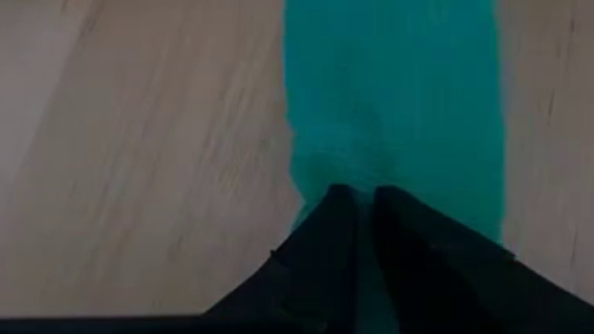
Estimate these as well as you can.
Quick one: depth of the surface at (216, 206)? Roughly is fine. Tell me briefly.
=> Somewhere near 100 mm.
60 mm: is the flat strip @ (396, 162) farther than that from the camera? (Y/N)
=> Y
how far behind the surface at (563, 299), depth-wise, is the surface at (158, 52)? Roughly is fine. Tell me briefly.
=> 45 mm.
